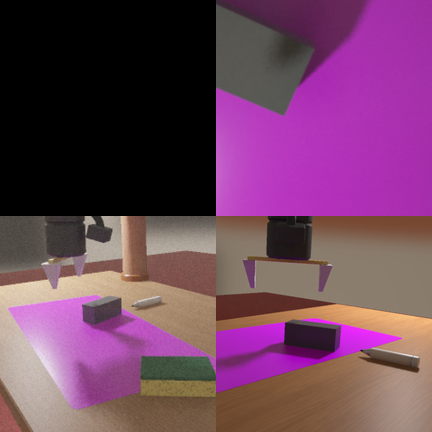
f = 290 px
Prompt: What's the range from the camera to point (315, 30) (metres)?
Response: about 0.154 m

Prompt: Estimate the real-world distance between point (301, 204) and point (315, 30). Answer in metres.
Response: about 0.108 m

Prompt: Distance of point (348, 208) from the lens (metres)?
Response: about 0.189 m

Prompt: In this picture, how far from the camera is point (224, 118) (metres)?
Response: about 0.167 m

Prompt: quick q: point (301, 204) under 0.27 m from the cam? Reply YES or NO.
Response: YES

